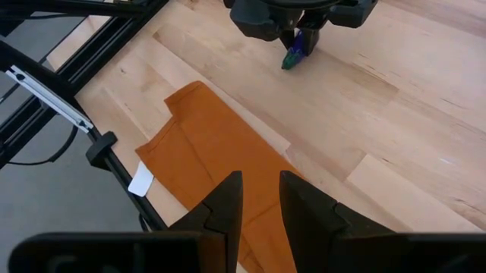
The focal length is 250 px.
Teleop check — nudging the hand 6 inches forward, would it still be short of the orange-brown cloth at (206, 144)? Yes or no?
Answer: yes
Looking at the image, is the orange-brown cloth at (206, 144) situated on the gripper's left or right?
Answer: left
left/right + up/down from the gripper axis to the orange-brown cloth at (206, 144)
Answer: left by 2.4 inches, down by 3.1 inches
